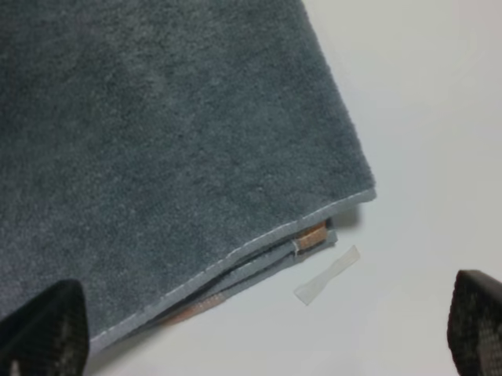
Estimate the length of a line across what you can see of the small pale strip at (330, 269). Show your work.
True span ≈ 4.1 cm
Edges: (299, 299), (355, 247)
Span in the image = √((355 - 299)² + (299 - 247)²) = 76 px
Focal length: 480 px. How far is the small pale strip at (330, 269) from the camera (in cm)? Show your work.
Depth = focal length · true span / span in the image = 480 · 4.1 / 76 = 25.9 cm
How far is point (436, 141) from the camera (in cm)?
27.2
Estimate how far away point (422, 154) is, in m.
0.27
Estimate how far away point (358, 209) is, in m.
0.26
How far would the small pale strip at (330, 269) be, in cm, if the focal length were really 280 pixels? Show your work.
Depth = focal length · true span / span in the image = 280 · 4.1 / 76 = 15.1 cm
